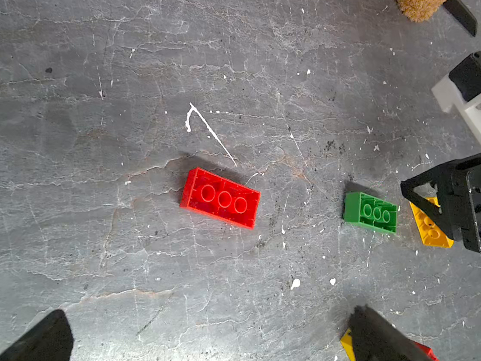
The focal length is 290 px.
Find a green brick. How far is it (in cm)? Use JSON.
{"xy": [369, 212], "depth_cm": 31.3}
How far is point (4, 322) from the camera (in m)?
0.185
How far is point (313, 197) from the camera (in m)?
0.311
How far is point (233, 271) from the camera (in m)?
0.260
